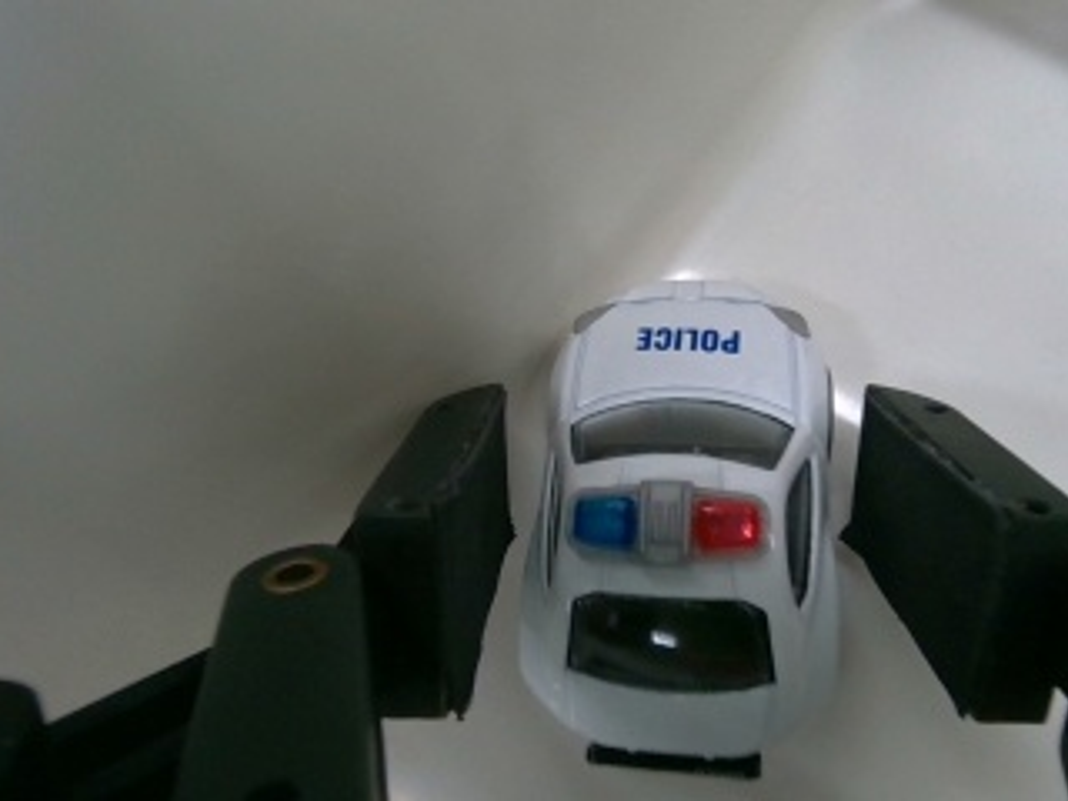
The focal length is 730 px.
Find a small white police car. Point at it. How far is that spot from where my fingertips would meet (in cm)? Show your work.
Where the fingertips would meet: pixel (677, 442), depth ≈ 11.2 cm
Small white police car: pixel (682, 569), depth ≈ 8.4 cm
Forward = object depth − fingertip depth = 8.4 − 11.2 = -2.8 cm
Right of the fingertips ≈ -0.2 cm
Down from the fingertips ≈ 1.3 cm
Straight-line distance = √(forward² + right² + down²) = √((-2.8)² + (-0.2)² + 1.3²) = 3.1 cm
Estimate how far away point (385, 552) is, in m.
0.07
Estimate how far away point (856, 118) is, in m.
0.13
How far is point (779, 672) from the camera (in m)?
0.08
